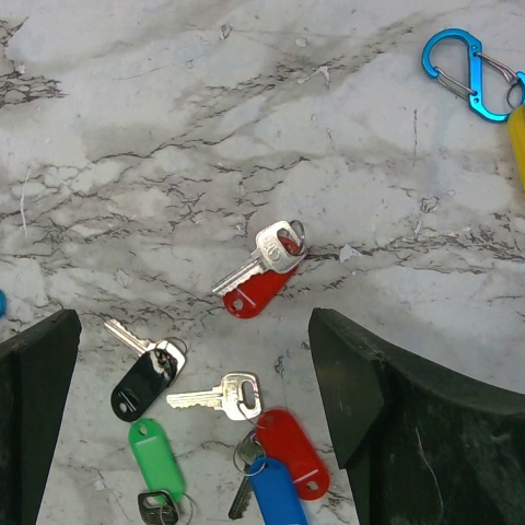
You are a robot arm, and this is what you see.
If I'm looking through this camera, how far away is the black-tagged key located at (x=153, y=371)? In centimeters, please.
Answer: 23.5 centimeters
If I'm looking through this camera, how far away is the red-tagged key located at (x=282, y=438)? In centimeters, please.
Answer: 21.6 centimeters
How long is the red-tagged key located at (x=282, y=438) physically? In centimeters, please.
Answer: 4.9 centimeters
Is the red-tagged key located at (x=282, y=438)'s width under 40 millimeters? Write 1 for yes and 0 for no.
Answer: 1
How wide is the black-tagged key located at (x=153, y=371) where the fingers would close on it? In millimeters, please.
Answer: 22 millimeters
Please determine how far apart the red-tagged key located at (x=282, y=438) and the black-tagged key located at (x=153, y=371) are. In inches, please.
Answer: 3.0 inches
